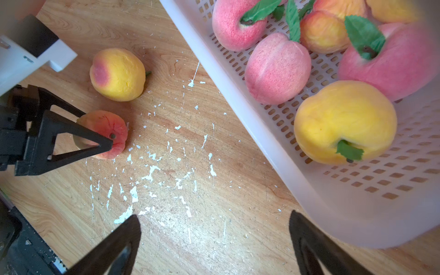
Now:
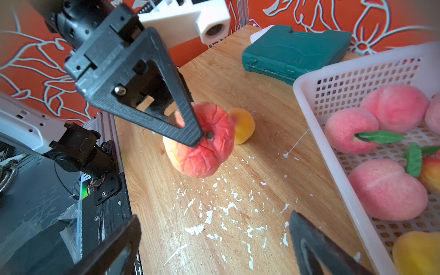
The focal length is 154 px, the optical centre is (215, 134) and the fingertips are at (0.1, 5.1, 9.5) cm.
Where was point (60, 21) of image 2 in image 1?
out of view
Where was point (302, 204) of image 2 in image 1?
[219, 127]
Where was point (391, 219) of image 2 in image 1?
[286, 99]
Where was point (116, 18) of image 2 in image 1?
out of view
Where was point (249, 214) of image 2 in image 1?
[173, 167]
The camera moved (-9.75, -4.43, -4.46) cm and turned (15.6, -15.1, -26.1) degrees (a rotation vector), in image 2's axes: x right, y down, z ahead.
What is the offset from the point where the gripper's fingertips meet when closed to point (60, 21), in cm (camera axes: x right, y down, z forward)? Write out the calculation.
Match in image 1: out of view, so can't triangulate
Depth by eye ≈ 13.2 cm
Right of the camera ≈ -13.3 cm
Down from the camera ≈ -9.1 cm
Offset = (right, down, depth) - fingertips = (-13.3, -9.1, 13.2) - (0.1, 5.1, 9.5) = (-13.4, -14.2, 3.7) cm
Would closing now pinch that exact spot? no
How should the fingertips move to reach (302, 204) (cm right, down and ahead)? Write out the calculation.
Match in image 1: (219, 127)
Lens distortion: small
Corrected for the turn = (219, 127) rotated by (-15.6, 15.1, 26.1) degrees = (253, 181)
Shift in x = 253 - 302 = -49 px
Pixels from centre = 253 - 215 = 38 px
Depth = (focal length × move right - pixels from centre × move ahead) / shift = (154 × (-9.75) - 38 × (-4.46)) / (-49) = (-1501.5 - (-169.48)) / (-49) = -1332.02 / (-49) = 27.2 cm
Right of the camera ≈ 15.4 cm
Down from the camera ≈ 11.4 cm
Offset = (right, down, depth) - fingertips = (15.4, 11.4, 27.2) - (0.1, 5.1, 9.5) = (15.3, 6.3, 17.7) cm
Would closing now pinch that exact spot? no
